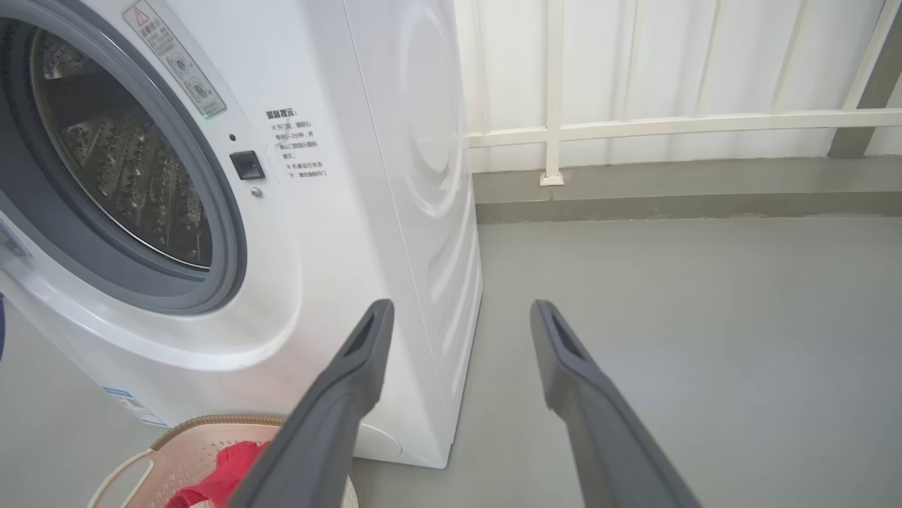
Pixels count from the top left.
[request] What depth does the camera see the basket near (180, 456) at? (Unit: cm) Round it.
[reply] It's about 44 centimeters away.
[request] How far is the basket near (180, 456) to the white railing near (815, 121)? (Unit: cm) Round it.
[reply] That's roughly 151 centimeters.
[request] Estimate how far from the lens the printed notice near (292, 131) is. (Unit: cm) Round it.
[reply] It's roughly 22 centimeters from the lens.
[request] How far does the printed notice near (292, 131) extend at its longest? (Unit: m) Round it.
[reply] I'd say 0.05 meters.
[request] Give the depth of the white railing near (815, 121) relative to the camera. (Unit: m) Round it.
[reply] Its depth is about 0.84 meters.
